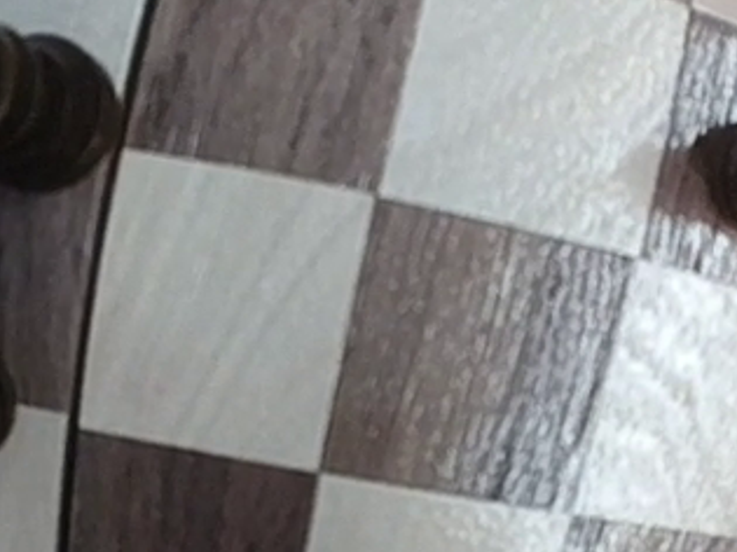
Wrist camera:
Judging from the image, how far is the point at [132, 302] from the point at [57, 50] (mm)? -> 28
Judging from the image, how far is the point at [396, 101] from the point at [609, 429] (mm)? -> 44
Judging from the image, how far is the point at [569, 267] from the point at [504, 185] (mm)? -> 12
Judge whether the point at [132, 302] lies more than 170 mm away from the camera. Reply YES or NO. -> NO
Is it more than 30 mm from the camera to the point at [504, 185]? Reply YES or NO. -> YES
